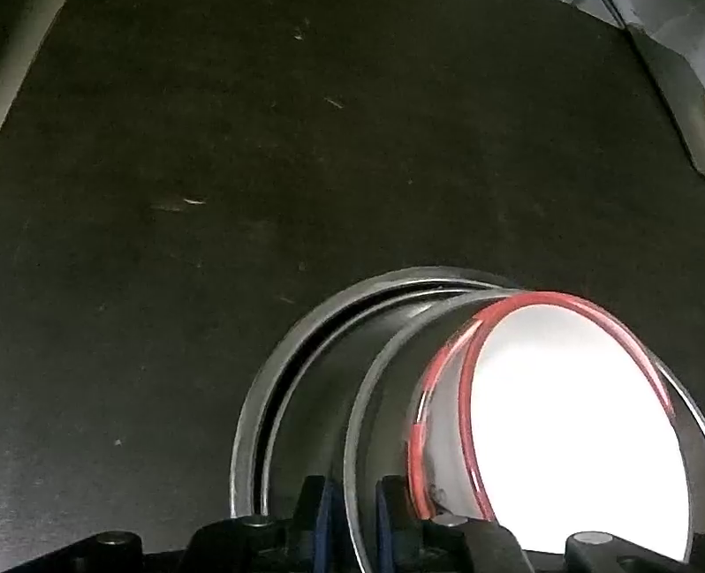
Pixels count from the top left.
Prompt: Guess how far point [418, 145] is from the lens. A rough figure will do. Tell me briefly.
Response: 12 inches from the camera.

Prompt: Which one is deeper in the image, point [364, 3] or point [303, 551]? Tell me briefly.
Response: Point [364, 3], it's more distant.

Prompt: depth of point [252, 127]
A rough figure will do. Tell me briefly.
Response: The camera is 11 inches from point [252, 127].

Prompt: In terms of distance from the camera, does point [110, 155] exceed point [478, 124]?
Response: No

